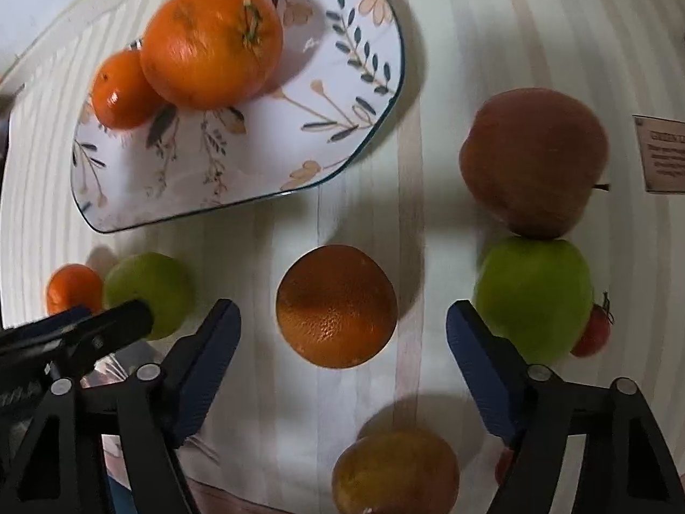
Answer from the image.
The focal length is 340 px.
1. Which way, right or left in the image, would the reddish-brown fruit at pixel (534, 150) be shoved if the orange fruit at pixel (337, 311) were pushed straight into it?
right
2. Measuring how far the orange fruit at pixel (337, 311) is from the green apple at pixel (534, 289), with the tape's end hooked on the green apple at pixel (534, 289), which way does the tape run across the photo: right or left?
left
